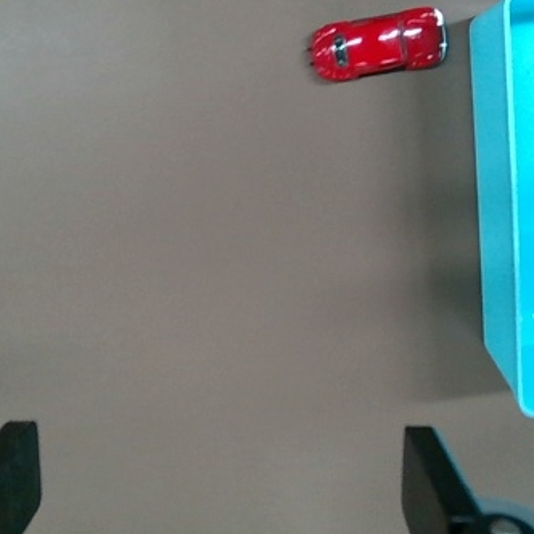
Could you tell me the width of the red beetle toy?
Roughly 4 cm
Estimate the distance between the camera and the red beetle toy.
Roughly 48 cm
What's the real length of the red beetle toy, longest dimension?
Roughly 11 cm
